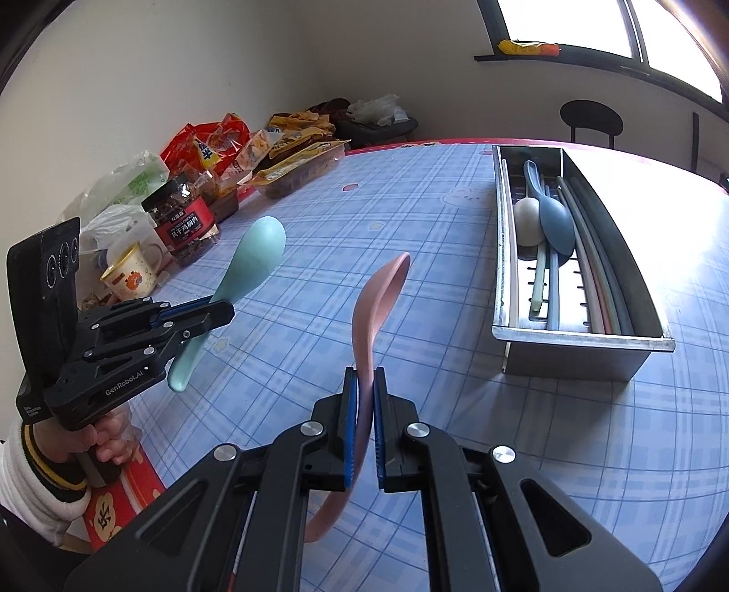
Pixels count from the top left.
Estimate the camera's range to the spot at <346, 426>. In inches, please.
about 3.2 in
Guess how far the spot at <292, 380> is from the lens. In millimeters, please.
about 175 mm
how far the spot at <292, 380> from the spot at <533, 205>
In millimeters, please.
about 228 mm
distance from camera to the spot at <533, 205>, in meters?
about 0.191 m
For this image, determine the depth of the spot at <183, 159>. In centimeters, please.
about 60.4 cm
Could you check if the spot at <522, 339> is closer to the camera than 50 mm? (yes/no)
no
